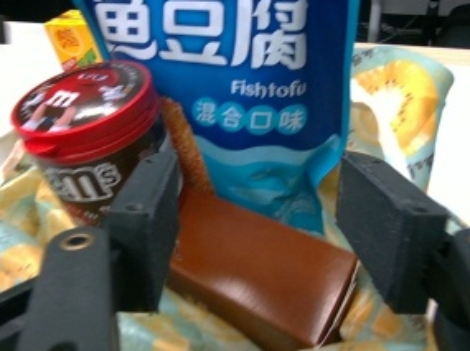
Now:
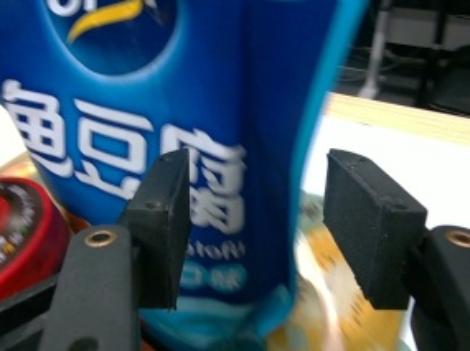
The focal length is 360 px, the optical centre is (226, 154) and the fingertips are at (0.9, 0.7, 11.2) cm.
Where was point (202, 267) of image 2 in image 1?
[272, 109]
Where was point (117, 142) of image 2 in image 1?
[199, 13]
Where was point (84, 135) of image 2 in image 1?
[169, 16]
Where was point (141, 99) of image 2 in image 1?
out of view
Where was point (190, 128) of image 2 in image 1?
out of view
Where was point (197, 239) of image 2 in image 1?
[268, 80]
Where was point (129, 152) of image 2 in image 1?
[209, 19]
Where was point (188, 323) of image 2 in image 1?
[256, 178]
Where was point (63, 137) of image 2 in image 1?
[148, 23]
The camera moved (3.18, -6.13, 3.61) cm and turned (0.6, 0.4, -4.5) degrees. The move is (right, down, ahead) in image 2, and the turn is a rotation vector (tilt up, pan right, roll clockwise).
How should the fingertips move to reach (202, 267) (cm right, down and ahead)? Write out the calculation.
Match in image 1: (272, 109)
Lens distortion: small
Without the rotation = (272, 109) rotated by (-0.6, -0.4, 4.5) degrees = (273, 116)
Shift in y = 116 - 267 = -151 px
Pixels from centre = 116 - 154 = -38 px
Depth = (focal length * move down - pixels from centre * move ahead) / shift = (360 * (-6.13) - (-38) * 3.61) / (-151) = (-2206.8 - (-137.18)) / (-151) = -2069.62 / (-151) = 13.7 cm
Right of the camera = (x - centre x) * depth / focal length = (202 - 226) * 13.7 / 360 = -0.9 cm
Down from the camera = (y - centre y) * depth / focal length = (267 - 154) * 13.7 / 360 = 4.3 cm
Offset = (right, down, depth) - fingertips = (-0.9, 4.3, 13.7) - (0.9, 0.7, 11.2) = (-1.8, 3.6, 2.5) cm
If I closed now, would that point be between the fingertips? no
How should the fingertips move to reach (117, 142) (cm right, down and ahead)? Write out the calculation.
Match in image 1: (199, 13)
Lens distortion: small
Without the rotation = (199, 13) rotated by (-0.6, -0.4, 4.5) degrees = (208, 15)
Shift in y = 15 - 142 = -127 px
Pixels from centre = 15 - 154 = -139 px
Depth = (focal length * move down - pixels from centre * move ahead) / shift = (360 * (-6.13) - (-139) * 3.61) / (-127) = (-2206.8 - (-501.79)) / (-127) = -1705.01 / (-127) = 13.4 cm
Right of the camera = (x - centre x) * depth / focal length = (117 - 226) * 13.4 / 360 = -4.1 cm
Down from the camera = (y - centre y) * depth / focal length = (142 - 154) * 13.4 / 360 = -0.4 cm
Offset = (right, down, depth) - fingertips = (-4.1, -0.4, 13.4) - (0.9, 0.7, 11.2) = (-5.0, -1.1, 2.2) cm
If I closed now, would that point be between the fingertips? no
